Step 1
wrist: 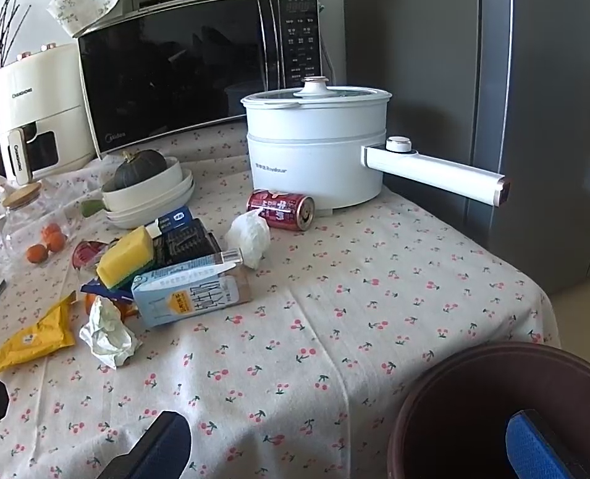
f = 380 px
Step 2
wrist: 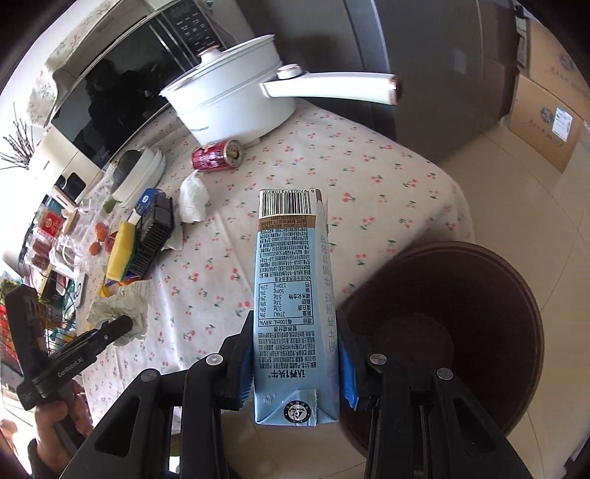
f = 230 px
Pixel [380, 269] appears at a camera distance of 210 millimetres.
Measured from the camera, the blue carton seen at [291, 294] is 100 millimetres away.
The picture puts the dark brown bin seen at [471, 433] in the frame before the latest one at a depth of 380 millimetres.
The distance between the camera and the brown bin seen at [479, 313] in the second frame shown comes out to 248 millimetres.
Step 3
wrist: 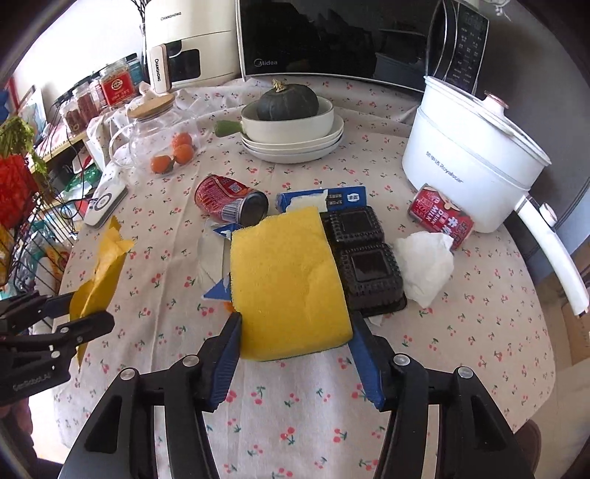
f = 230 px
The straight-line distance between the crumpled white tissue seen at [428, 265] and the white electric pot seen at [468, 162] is 153 millimetres.
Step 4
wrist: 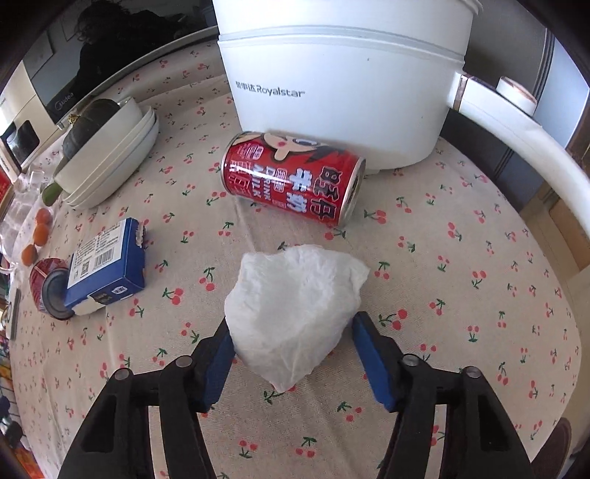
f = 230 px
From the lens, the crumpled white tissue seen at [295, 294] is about 103 millimetres away.
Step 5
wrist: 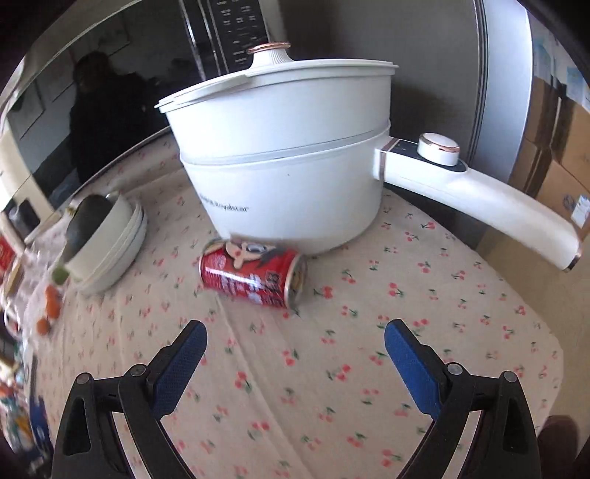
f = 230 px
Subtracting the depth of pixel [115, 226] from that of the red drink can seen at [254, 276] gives -53 millimetres.
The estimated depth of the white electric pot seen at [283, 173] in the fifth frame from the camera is 153 millimetres.
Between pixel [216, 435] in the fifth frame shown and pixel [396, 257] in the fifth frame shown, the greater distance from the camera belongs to pixel [396, 257] in the fifth frame shown.
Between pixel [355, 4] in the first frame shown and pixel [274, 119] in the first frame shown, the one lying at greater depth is pixel [355, 4] in the first frame shown.
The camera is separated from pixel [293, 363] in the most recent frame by 158 millimetres.
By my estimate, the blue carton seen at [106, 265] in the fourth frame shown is 123 millimetres from the camera.
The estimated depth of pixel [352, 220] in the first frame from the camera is 553 millimetres.
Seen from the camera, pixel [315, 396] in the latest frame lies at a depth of 139 millimetres.
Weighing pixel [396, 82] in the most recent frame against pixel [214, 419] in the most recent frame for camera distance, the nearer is pixel [214, 419] in the most recent frame.
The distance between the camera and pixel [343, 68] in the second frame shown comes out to 356 millimetres.
